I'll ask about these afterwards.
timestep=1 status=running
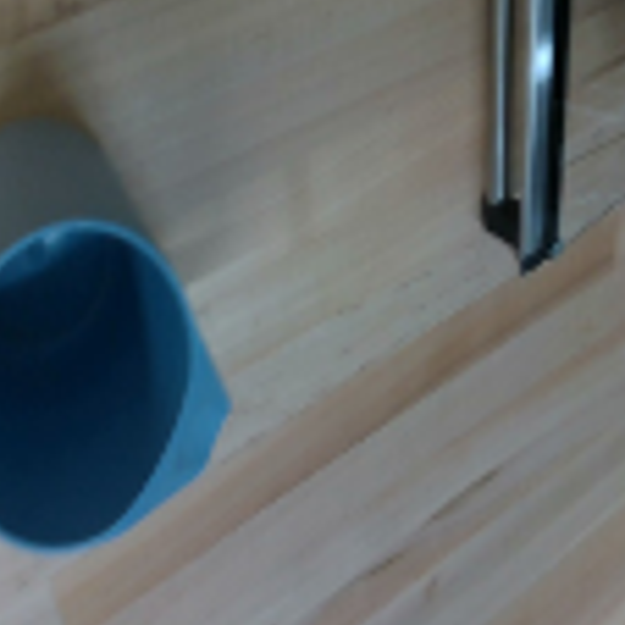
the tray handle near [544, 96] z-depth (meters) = 0.36
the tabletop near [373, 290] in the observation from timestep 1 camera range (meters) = 0.38
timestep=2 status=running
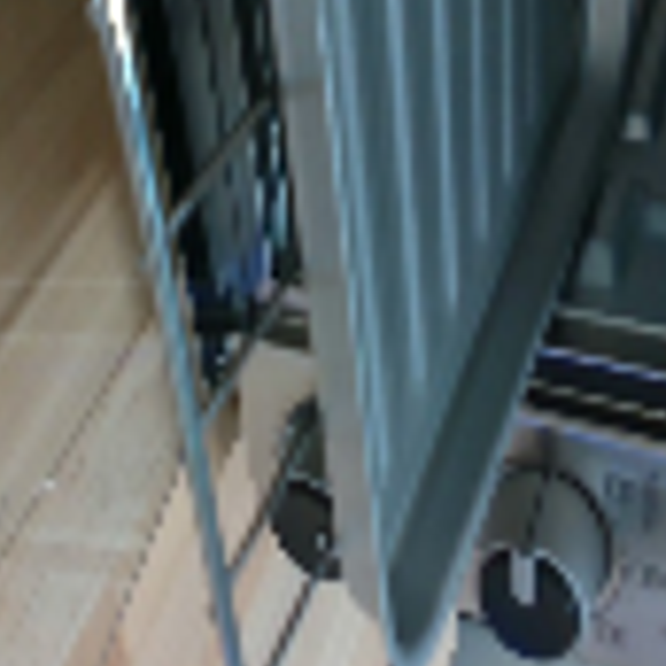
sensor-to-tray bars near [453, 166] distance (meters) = 0.22
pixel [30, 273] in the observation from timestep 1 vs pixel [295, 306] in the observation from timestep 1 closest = pixel [30, 273] in the observation from timestep 1
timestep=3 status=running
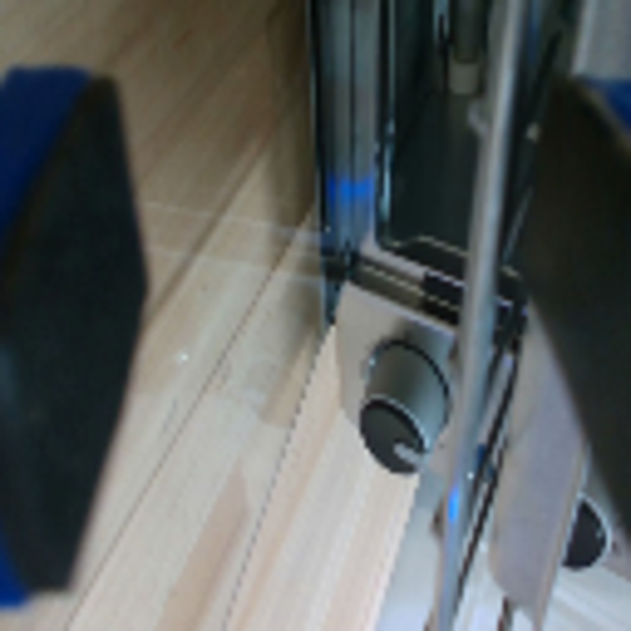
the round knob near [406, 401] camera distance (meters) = 0.25
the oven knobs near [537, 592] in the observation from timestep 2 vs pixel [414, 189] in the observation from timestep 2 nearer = pixel [414, 189] in the observation from timestep 2
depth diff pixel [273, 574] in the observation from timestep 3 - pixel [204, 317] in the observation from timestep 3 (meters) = 0.12
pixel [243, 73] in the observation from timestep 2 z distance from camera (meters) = 0.27
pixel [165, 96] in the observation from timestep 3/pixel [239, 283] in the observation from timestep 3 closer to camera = pixel [165, 96] in the observation from timestep 3
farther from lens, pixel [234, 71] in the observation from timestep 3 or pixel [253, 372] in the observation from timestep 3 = pixel [253, 372] in the observation from timestep 3
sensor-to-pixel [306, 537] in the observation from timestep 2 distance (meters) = 0.30
